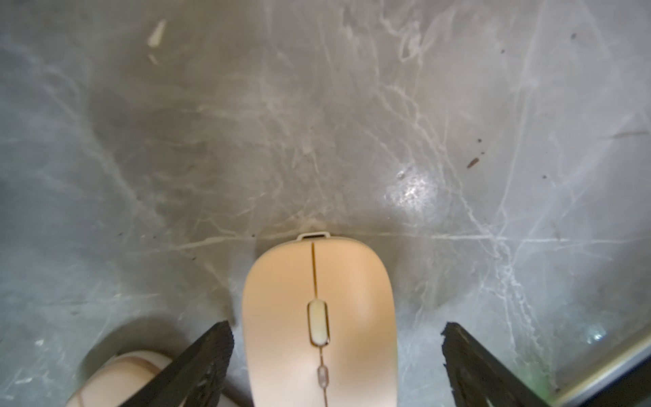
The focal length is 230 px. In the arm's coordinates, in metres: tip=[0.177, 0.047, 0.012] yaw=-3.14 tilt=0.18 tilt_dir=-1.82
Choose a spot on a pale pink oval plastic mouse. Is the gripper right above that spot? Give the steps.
Pale pink oval plastic mouse: pixel (344, 373)
Going straight down, the gripper lands at: (332, 334)
Gap right in the image: about 0.004 m
Gap up in the image: about -0.003 m
Image right, in the arm's axes = (cos(yaw), sin(yaw)) = (cos(-3.14), sin(-3.14)) = (-1.000, -0.002)
Image up, in the arm's axes = (-sin(yaw), cos(yaw)) = (0.002, -1.000)
Move = gap right * image right + gap up * image up = 0.004 * (-1.000, -0.002) + (-0.003) * (0.002, -1.000) = (-0.004, 0.003) m
New position = tip + move = (0.177, 0.047) + (-0.004, 0.003) = (0.173, 0.050) m
Length of the move = sqrt((-0.004)^2 + 0.003^2) = 0.005 m
Lined up (within 0.02 m)? 0.005 < 0.02, so yes
